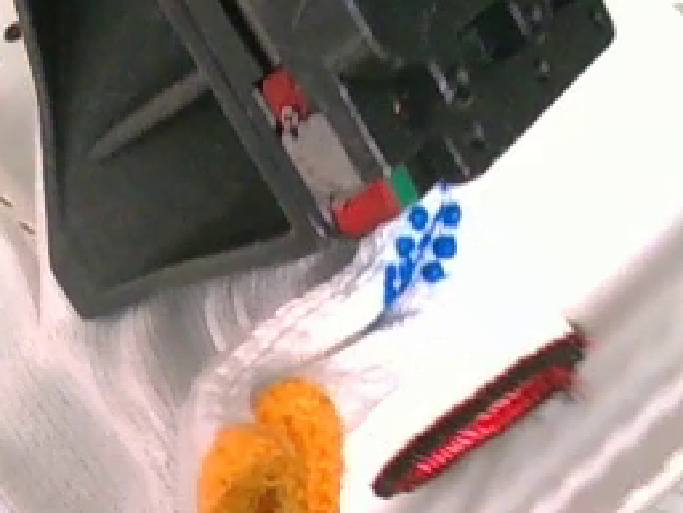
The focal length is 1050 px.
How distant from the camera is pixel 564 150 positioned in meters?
0.336

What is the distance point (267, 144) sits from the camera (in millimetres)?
116

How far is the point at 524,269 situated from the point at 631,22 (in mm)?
81

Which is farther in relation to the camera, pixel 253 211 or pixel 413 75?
pixel 253 211

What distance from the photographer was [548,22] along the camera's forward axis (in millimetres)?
130

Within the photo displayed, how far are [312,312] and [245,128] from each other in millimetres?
44

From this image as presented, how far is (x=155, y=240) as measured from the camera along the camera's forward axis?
0.525ft

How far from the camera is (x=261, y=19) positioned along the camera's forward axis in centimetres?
10.4

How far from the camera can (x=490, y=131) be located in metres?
0.121

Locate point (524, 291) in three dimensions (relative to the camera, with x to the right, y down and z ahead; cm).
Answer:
(5.6, 1.1, 32.6)

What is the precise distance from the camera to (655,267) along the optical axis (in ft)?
1.054

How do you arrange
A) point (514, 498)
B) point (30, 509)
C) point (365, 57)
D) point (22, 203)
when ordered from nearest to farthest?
point (365, 57)
point (30, 509)
point (514, 498)
point (22, 203)

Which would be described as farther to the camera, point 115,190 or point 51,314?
point 51,314

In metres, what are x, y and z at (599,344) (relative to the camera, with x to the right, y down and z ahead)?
(0.078, 0.027, 0.322)

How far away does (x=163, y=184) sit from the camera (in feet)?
0.506

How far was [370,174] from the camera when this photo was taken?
0.349 feet

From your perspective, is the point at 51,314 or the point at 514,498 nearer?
the point at 51,314

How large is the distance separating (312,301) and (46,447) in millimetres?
69

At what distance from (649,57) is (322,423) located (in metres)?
0.249

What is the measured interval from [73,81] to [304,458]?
0.239 ft

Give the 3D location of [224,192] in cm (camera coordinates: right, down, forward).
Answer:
(-1.6, -0.9, 14.8)

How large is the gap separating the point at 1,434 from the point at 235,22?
0.116 meters

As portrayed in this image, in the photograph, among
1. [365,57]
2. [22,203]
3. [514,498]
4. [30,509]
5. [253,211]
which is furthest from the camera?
[22,203]
